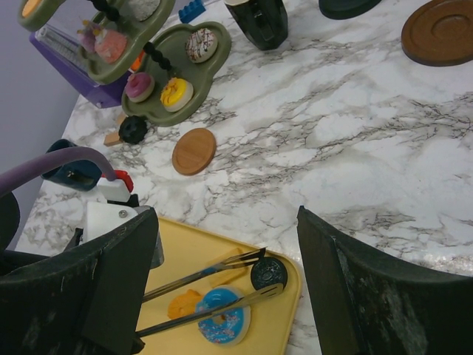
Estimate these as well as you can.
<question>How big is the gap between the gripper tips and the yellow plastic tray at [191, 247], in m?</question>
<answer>0.306</answer>
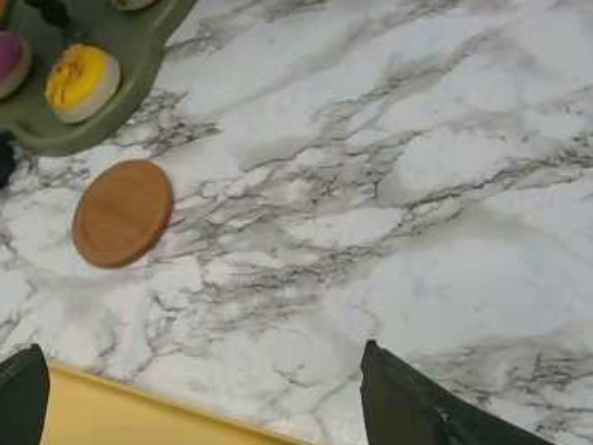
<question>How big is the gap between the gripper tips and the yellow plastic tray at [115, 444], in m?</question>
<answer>0.302</answer>
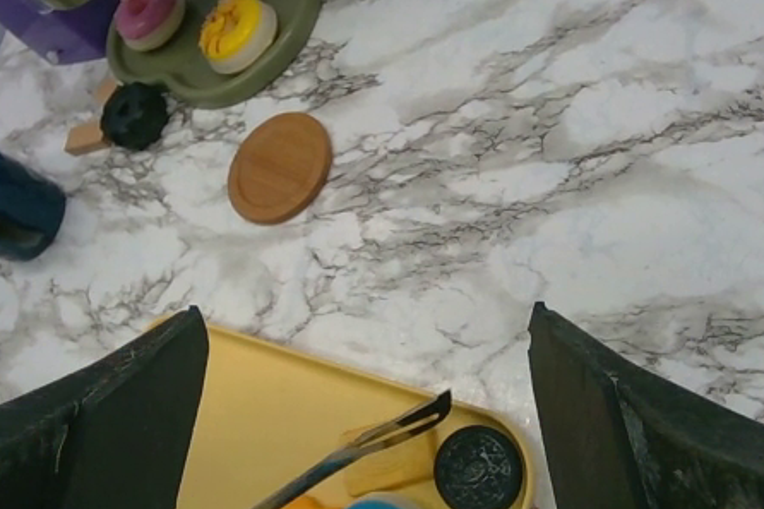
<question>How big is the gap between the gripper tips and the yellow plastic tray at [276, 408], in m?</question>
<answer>0.298</answer>
